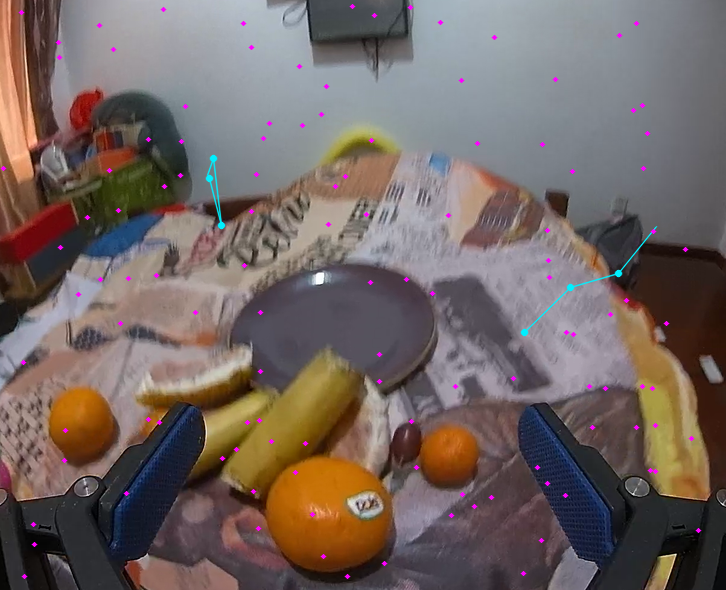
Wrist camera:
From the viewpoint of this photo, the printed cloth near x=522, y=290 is 15.5 in away.
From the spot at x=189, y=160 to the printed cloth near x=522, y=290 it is 69.0 in.
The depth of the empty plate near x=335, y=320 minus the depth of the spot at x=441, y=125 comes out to -42.1 in.
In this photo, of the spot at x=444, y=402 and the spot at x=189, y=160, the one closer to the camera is the spot at x=444, y=402.
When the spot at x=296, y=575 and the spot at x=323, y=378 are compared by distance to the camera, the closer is the spot at x=296, y=575.
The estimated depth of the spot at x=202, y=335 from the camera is 14.1 in.
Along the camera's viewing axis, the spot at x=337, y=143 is 60.5 in out.
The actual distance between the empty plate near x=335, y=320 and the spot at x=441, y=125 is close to 53.2 in.
